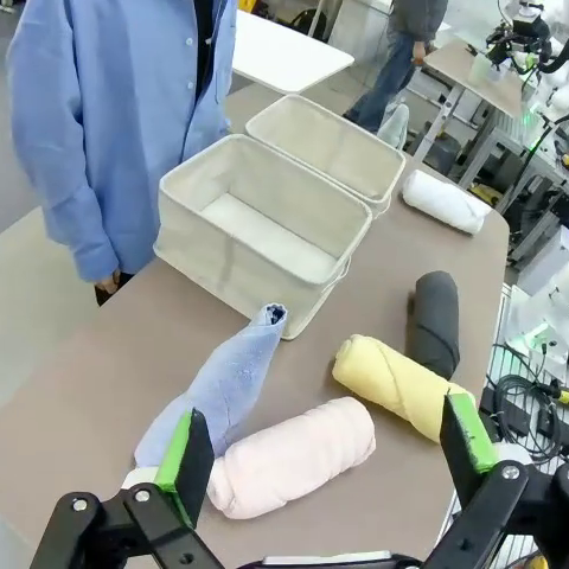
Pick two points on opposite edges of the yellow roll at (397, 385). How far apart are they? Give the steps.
Actual span ~ 8.0 cm
Edge pixels: (384, 407), (413, 360)
Span in pixels = sqrt((413 - 384)**2 + (407 - 360)**2) = 55 px
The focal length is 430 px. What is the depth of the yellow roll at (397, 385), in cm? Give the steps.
Distance = focal length * actual span / span in pixels = 430 * 8.0 / 55 = 62.5 cm
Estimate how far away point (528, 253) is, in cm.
246.0
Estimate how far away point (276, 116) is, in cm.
83.2
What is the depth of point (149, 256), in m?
0.82
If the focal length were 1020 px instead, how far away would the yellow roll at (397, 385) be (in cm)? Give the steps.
Distance = focal length * actual span / span in pixels = 1020 * 8.0 / 55 = 148.4 cm
